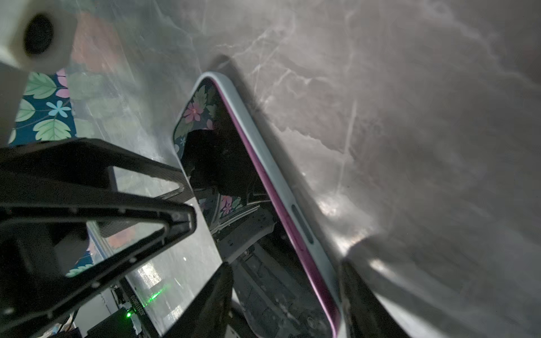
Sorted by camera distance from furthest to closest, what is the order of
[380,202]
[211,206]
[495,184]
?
[211,206]
[380,202]
[495,184]

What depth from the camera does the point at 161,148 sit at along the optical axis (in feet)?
0.592

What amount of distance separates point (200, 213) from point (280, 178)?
0.329 ft

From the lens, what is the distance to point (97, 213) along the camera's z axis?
0.082 m

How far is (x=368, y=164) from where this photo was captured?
81 mm

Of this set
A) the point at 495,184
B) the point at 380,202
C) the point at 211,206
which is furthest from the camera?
the point at 211,206

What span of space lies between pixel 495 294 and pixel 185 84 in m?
0.191

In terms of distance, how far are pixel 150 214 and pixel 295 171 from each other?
0.076m

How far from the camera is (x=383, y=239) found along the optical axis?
8.4cm

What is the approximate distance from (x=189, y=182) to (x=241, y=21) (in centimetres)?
9.9

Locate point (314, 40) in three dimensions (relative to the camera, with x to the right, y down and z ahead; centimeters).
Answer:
(1.4, -5.0, 8.2)

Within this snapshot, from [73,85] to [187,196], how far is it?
338 mm

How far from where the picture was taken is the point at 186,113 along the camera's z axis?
0.122 meters

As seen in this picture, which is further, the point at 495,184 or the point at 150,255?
the point at 150,255

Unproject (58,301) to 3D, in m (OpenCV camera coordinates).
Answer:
(-0.093, 0.053, 0.079)

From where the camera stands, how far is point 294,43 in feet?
0.285

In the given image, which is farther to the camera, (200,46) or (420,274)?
(200,46)

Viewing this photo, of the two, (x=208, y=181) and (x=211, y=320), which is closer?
(x=211, y=320)

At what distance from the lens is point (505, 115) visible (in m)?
0.056

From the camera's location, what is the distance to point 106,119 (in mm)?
251

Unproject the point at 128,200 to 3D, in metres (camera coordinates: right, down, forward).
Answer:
(-0.071, 0.016, 0.088)

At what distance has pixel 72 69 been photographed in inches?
11.42
